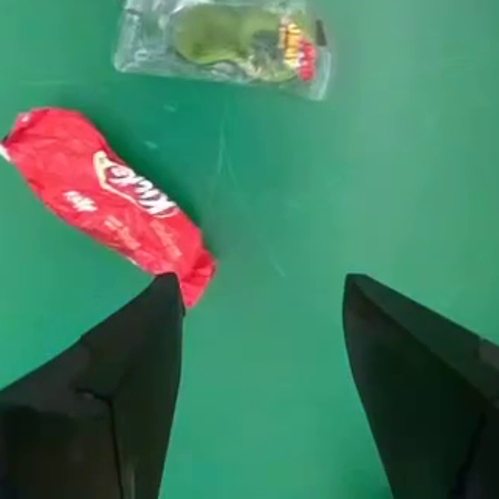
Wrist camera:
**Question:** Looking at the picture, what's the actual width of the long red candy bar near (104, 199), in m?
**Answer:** 0.027m

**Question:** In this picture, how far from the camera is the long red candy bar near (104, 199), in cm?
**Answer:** 16.7cm

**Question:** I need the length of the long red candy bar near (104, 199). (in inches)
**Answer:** 3.3in

